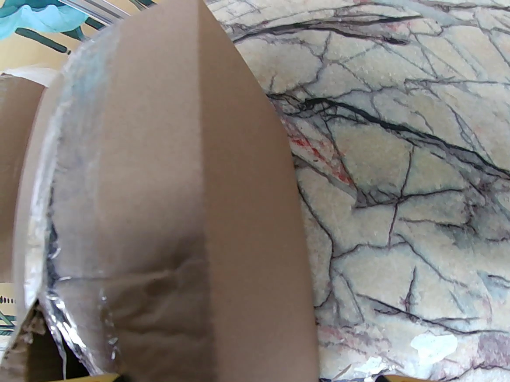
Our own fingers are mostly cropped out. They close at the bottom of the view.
Am I to the right of the box at (160, 237), meaning I should slide left? Write 1 for yes and 0 for no.
1
Estimate the camera's range to the box at (160, 237).
about 0.084 m
